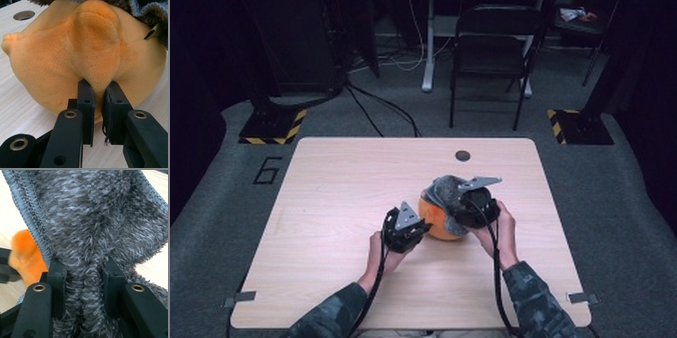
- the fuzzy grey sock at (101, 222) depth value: 8.7cm
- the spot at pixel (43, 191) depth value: 8.1cm
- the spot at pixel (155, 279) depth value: 24.0cm
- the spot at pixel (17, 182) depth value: 7.6cm
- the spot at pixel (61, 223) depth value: 7.8cm
